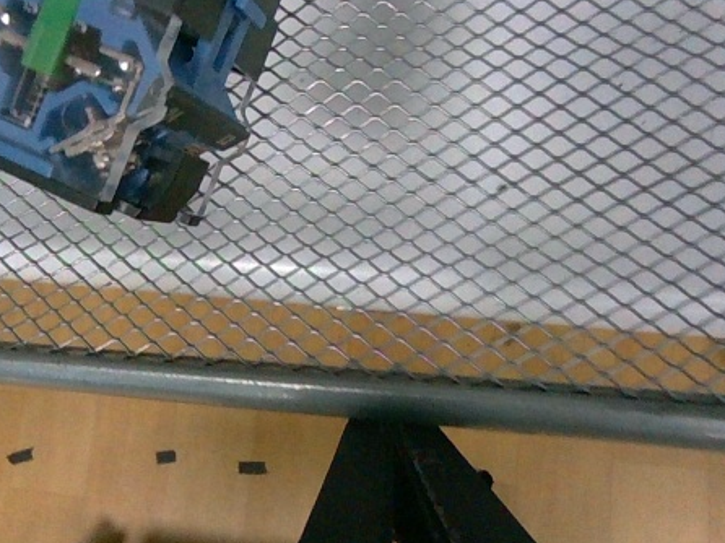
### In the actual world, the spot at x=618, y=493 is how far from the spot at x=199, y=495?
0.548 m

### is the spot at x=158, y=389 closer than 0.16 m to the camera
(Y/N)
Y

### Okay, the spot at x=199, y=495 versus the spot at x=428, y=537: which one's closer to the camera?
The spot at x=428, y=537

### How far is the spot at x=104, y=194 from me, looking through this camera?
0.082 m

